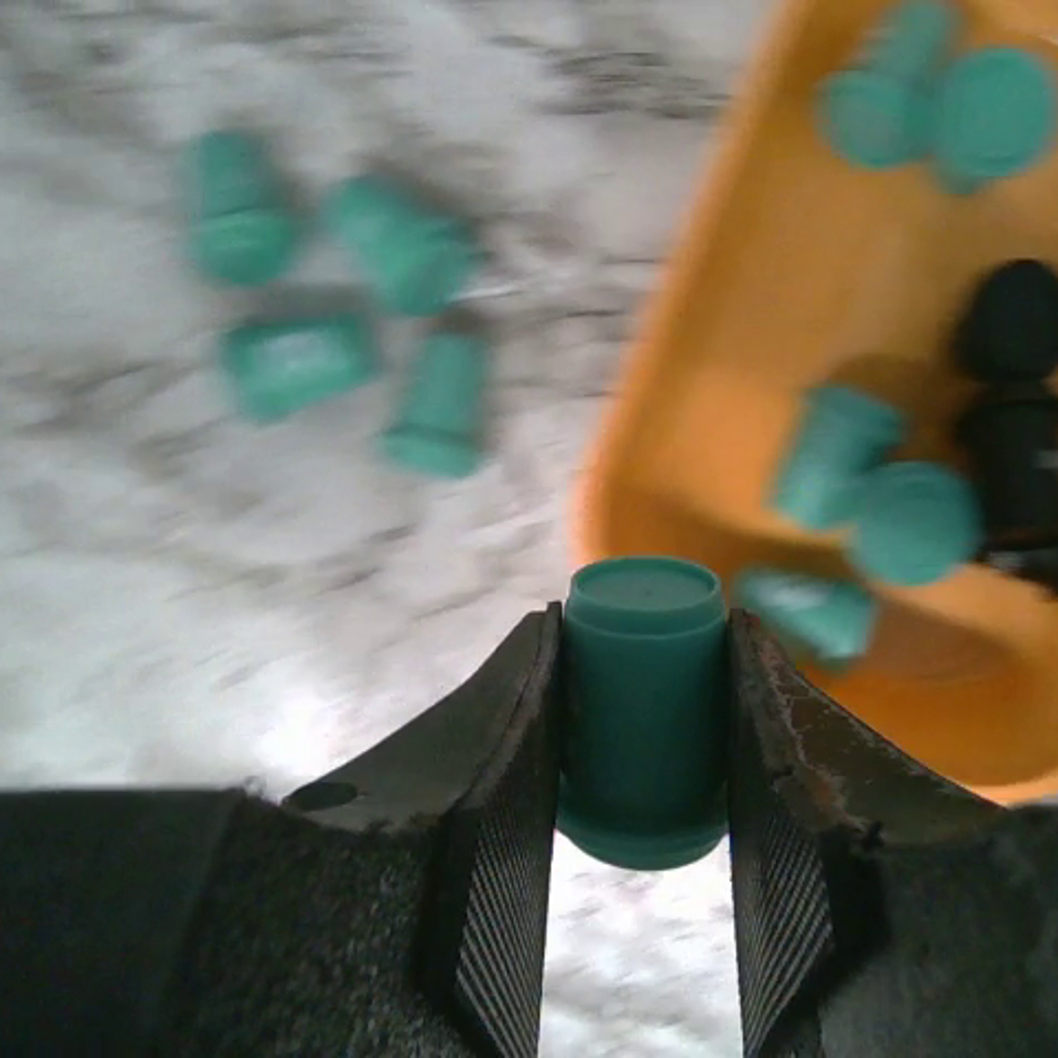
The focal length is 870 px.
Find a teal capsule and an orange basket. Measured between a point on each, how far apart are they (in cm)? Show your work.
Teal capsule: pixel (285, 364), depth ≈ 27.3 cm
Orange basket: pixel (818, 270), depth ≈ 28.6 cm
Difference across the image ≈ 17.4 cm
Depth difference = 28.6 - 27.3 = 1.3 cm
Straight-line distance = sqrt(difference across the image^2 + depth difference^2) = sqrt(17.4^2 + 1.3^2) = 17.4 cm
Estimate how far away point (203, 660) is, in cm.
31.0
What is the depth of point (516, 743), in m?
0.09
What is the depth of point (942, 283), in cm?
28.3
